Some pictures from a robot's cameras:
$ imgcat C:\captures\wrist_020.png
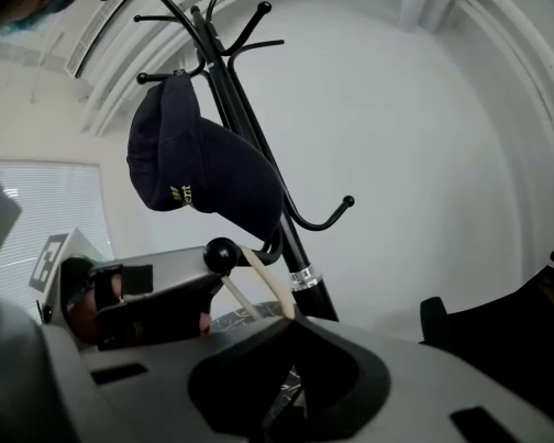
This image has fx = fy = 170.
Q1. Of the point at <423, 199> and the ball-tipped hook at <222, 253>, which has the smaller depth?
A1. the ball-tipped hook at <222, 253>

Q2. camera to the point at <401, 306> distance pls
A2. roughly 679 mm

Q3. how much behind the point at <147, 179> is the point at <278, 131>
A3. roughly 661 mm

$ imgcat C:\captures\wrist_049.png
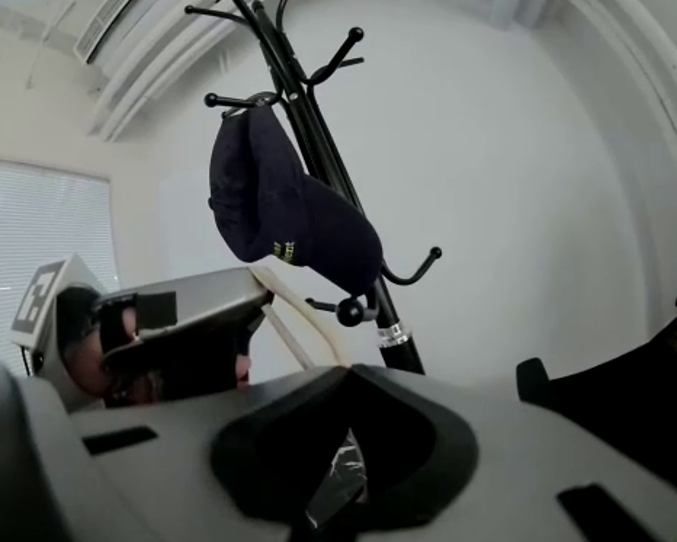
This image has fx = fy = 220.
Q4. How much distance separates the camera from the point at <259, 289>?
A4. roughly 124 mm

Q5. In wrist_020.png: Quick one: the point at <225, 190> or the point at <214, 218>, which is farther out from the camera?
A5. the point at <214, 218>

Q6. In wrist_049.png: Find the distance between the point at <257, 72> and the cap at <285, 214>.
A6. roughly 1471 mm

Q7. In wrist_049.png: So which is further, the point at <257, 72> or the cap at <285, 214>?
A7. the point at <257, 72>

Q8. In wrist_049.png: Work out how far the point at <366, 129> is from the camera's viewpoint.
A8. roughly 845 mm

